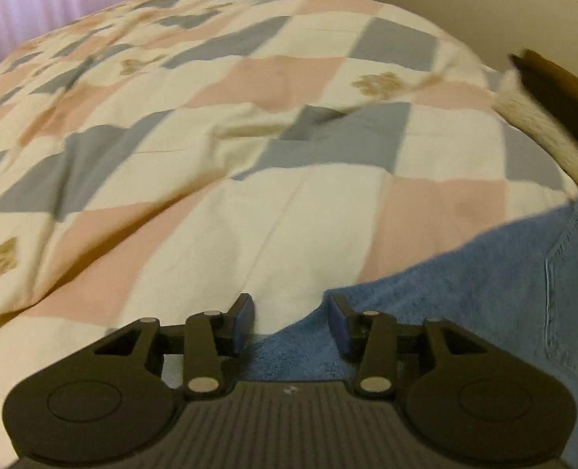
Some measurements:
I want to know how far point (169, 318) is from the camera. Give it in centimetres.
About 15.3 cm.
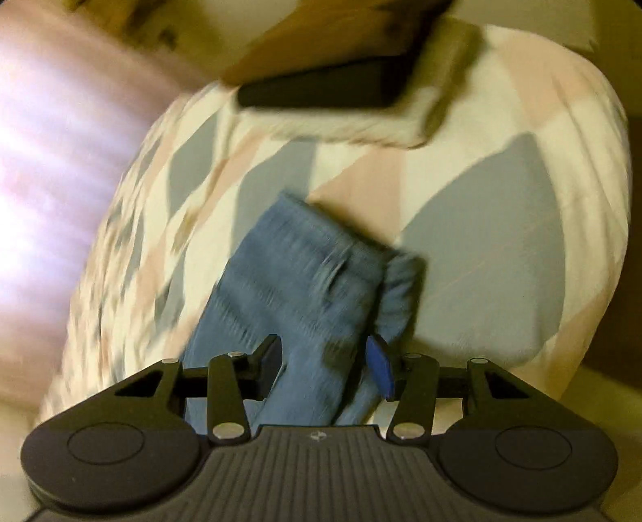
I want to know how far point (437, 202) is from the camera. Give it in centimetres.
About 20.4 cm.
